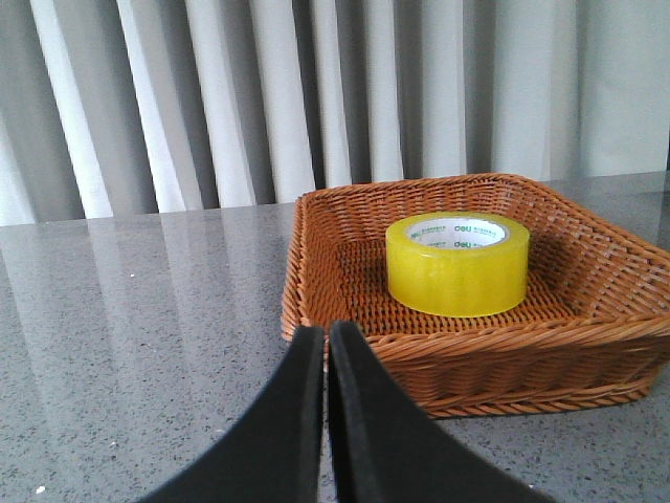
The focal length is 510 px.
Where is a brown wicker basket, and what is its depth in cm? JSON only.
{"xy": [584, 343], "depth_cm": 25.4}
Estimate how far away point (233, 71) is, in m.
0.733
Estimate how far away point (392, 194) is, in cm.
56.0
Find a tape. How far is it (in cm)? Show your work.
Location: (456, 264)
Endpoints: (387, 264), (527, 264)
Apparent size = 527 - 387 = 140 px
Real size: about 10.6 cm
Depth = focal length * real size / apparent size = 510 * 10.6 / 140 = 38.6 cm
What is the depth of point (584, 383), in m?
0.290
